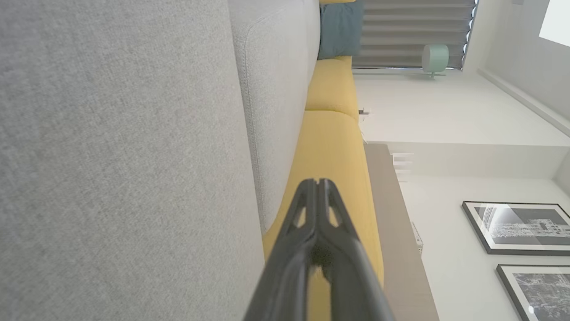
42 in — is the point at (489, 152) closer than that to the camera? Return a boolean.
false
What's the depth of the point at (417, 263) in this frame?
about 45.9 in
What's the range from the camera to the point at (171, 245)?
about 9.3 in
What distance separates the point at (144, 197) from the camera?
about 8.1 in
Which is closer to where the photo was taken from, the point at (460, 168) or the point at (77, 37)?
the point at (77, 37)
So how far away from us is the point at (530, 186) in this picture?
about 77.4 in
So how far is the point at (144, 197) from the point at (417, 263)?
about 47.7 in
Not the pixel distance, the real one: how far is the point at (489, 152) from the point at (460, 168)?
about 8.7 in
